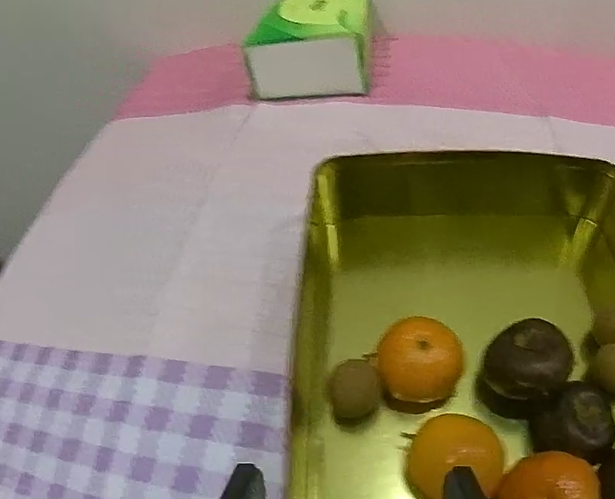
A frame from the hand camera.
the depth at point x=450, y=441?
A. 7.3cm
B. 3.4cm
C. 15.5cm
C. 15.5cm
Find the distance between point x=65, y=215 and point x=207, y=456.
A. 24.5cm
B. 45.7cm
A. 24.5cm
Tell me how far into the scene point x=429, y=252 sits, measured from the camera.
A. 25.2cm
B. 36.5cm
A. 25.2cm
